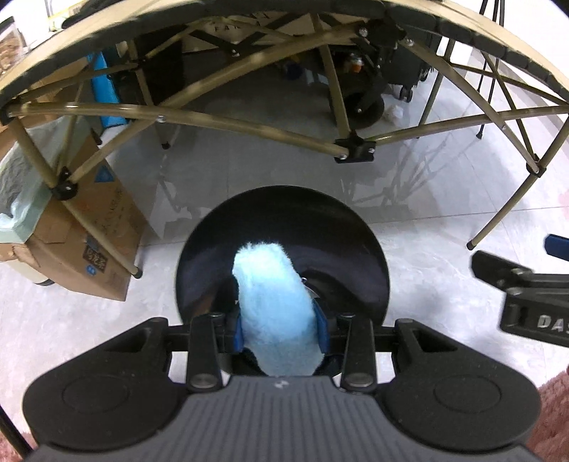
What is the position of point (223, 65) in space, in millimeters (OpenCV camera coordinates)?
(-273, -796, 1014)

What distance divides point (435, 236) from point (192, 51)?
82.7cm

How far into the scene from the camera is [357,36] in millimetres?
167

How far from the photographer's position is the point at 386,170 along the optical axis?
69.6cm

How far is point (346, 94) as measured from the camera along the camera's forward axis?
0.666m

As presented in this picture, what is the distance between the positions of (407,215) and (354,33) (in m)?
0.535

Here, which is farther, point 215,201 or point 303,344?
point 215,201

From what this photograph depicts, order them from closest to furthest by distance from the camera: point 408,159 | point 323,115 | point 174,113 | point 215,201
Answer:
point 174,113 → point 215,201 → point 408,159 → point 323,115

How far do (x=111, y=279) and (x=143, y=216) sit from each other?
0.199 m

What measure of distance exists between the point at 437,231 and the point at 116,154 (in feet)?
3.321

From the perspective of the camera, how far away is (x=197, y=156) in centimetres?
71.8

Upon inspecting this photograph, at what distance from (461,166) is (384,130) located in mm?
296

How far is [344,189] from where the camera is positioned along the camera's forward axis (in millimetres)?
657

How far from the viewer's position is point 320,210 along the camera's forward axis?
1.033 feet

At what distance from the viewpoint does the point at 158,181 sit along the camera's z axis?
67.5 centimetres

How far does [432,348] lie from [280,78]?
3.653ft

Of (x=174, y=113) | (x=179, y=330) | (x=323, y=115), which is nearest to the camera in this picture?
(x=179, y=330)

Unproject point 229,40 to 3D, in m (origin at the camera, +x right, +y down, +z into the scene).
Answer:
(-0.146, -0.539, 0.564)

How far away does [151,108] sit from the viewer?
0.673ft

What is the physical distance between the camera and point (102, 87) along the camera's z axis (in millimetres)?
662

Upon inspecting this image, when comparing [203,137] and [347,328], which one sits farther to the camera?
[203,137]

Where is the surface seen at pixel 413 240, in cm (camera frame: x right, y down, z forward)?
(31.3, 0.5, 58.6)

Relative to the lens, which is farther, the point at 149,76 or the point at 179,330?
the point at 149,76
